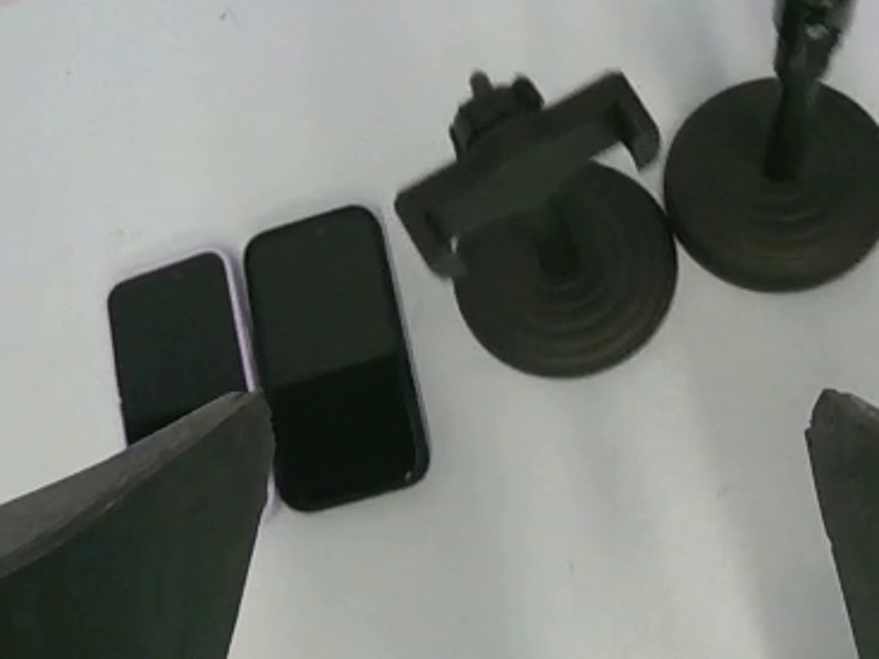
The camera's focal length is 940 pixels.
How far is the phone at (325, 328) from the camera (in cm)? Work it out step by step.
Real size: about 14.8 cm
Edges: (304, 221), (359, 497)
Size in pixels = sqrt((359 - 304)^2 + (497 - 221)^2) = 281 px
Depth = focal length * real size / size in pixels = 940 * 14.8 / 281 = 49.5 cm
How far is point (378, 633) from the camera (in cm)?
43.9
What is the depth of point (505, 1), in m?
0.523
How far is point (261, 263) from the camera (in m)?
0.491
